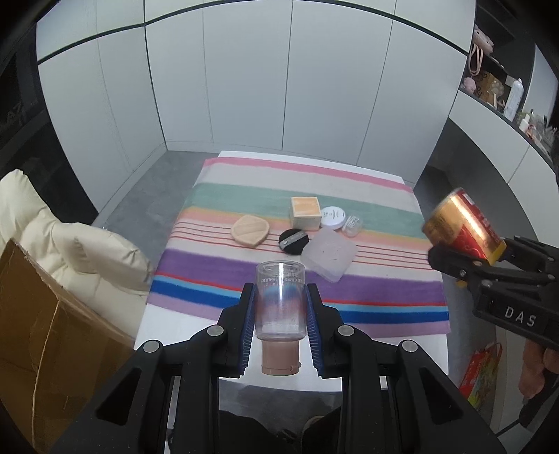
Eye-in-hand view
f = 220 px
Which is the more faraway one, point [144, 232] or point [438, 339]?
Point [144, 232].
Give me the range from the camera to point [326, 406]. No need to be exact.
About 56 cm.
distance point [412, 121] and point [438, 339]
No need to be exact.
About 110 cm.
How far does point [412, 121] lie from the point of view of this shot? No need to be exact.
About 88 cm.
